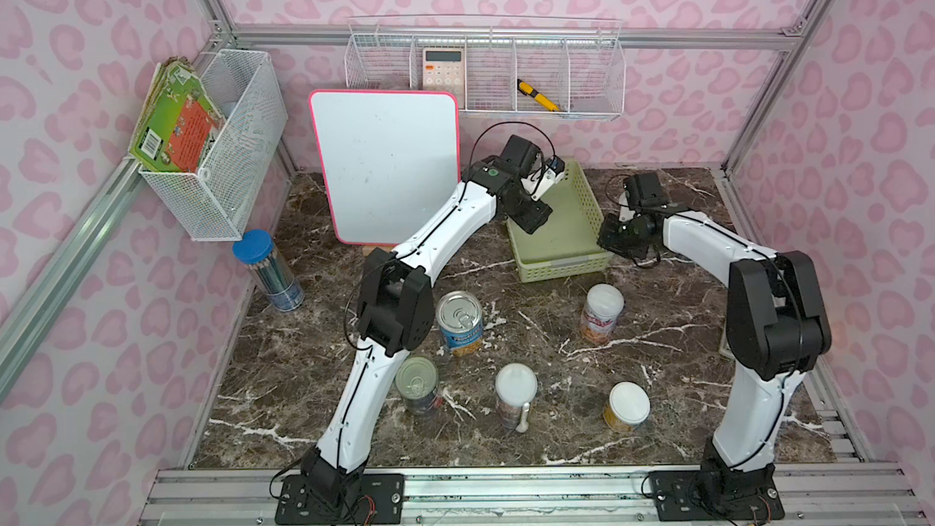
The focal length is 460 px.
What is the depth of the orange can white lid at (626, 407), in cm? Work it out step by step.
Real size ≈ 8.0 cm
Edge pixels: (602, 407), (650, 407)
Size in the image = 650 - 602 = 48 px
Distance = focal length · real size / size in the image = 460 · 8.0 / 48 = 76.7 cm
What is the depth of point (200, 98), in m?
0.792
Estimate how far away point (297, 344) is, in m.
0.928
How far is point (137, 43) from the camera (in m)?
0.745
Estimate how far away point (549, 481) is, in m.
0.773
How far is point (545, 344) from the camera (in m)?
0.919
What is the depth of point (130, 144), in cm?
65.0
